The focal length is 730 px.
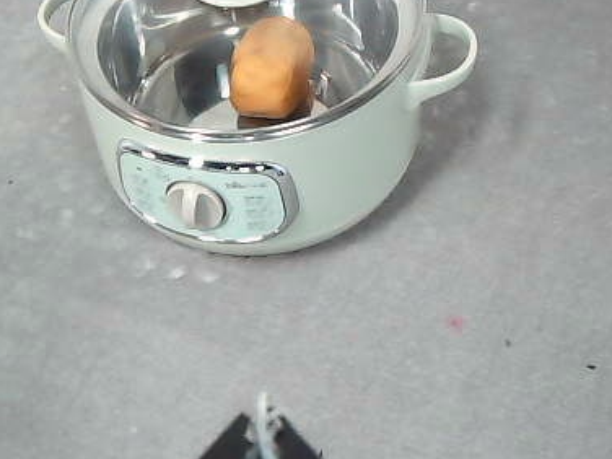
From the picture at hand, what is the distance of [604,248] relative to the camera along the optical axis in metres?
0.532

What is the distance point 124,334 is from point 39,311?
2.68 inches

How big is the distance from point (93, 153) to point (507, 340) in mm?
361

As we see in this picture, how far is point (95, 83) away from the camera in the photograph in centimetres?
47.5

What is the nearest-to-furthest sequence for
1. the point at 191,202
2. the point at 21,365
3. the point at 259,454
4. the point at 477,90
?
the point at 259,454 < the point at 191,202 < the point at 21,365 < the point at 477,90

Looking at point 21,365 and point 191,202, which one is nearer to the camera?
point 191,202

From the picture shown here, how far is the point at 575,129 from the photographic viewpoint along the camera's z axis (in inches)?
23.66

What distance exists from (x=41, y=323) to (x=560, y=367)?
0.356 m

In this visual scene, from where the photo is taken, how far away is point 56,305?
1.716 ft

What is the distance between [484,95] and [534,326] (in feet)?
0.725

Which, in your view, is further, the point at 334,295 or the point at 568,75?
the point at 568,75

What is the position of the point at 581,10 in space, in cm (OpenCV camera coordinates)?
(24.4, -19.3, 68.6)

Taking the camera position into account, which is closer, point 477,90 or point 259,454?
point 259,454

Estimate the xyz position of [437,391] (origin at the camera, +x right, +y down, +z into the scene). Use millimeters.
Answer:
(84, 105, 472)

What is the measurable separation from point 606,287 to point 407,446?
18.2 centimetres

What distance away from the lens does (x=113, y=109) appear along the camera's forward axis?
1.491ft

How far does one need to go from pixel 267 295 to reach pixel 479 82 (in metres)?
0.269

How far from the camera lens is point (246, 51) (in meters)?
0.528

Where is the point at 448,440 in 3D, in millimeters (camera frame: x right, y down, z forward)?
(88, 131, 451)

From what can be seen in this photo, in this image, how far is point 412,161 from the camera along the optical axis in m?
0.591

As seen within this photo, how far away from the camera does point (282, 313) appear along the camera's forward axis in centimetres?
51.2

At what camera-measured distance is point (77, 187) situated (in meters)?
0.590

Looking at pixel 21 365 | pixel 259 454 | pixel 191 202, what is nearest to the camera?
pixel 259 454
